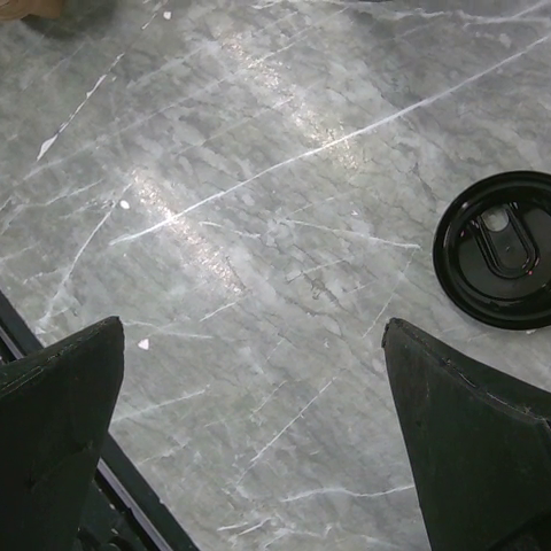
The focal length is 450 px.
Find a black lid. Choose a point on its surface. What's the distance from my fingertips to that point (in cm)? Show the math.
Where the fingertips would meet: at (253, 329), depth ≈ 14.9 cm
Black lid: at (520, 247), depth ≈ 26.7 cm
Forward = object depth - fingertip depth = 26.7 - 14.9 = 11.8 cm
Right of the fingertips ≈ 15.5 cm
Down from the fingertips ≈ -3.4 cm
Distance = √(forward² + right² + down²) = √(11.8² + 15.5² + (-3.4)²) = 19.8 cm
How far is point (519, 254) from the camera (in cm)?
26.8
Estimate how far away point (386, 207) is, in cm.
29.2
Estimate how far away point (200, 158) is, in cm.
32.6
